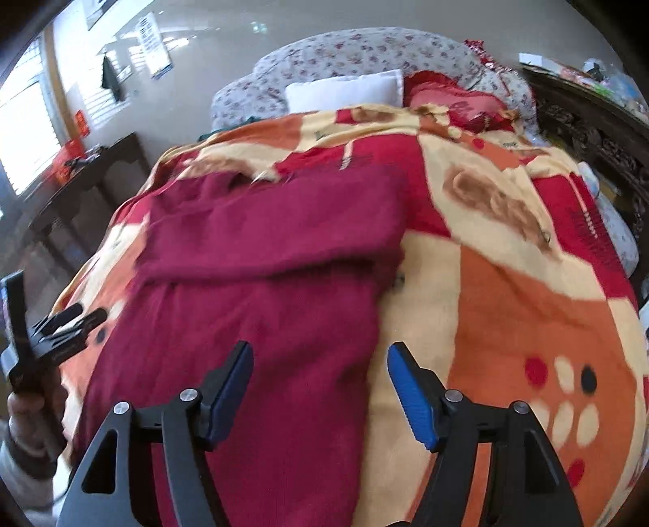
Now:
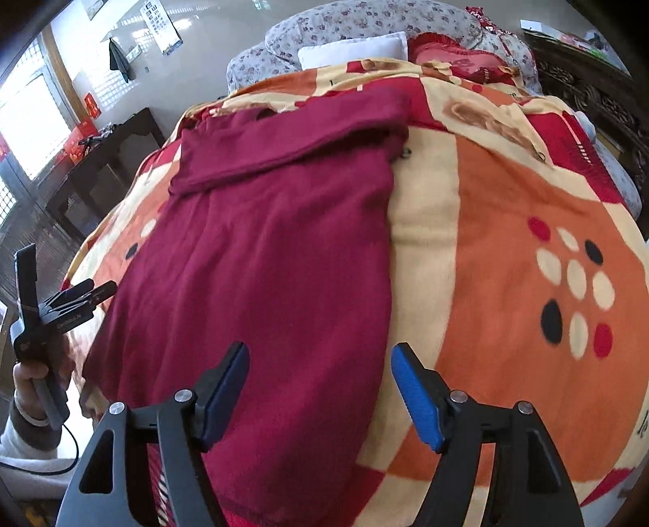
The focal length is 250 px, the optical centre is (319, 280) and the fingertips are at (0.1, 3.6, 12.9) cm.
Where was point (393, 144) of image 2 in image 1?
[383, 275]
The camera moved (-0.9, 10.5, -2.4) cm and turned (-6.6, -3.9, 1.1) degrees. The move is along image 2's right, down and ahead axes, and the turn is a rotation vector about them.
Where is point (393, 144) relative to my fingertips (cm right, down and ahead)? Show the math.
Same point in image 1: (383, 275)
Lens distortion: too large to triangulate
Estimated depth ≈ 21.3 cm
Right of the camera ≈ 7.3 cm
Down from the camera ≈ -13.4 cm
Offset = (right, down, depth) - fingertips = (7.3, -13.4, 21.3) - (0.1, 3.6, 12.9) = (7.2, -17.0, 8.4) cm
Between the fingers? no
